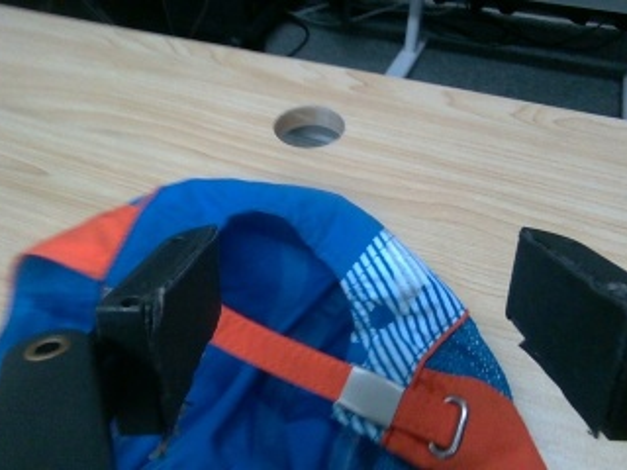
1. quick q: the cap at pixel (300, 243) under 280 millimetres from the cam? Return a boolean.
true
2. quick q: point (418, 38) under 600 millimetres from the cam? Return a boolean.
false
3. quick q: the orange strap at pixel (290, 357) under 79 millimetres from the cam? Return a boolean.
false
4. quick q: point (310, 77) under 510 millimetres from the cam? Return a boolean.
true
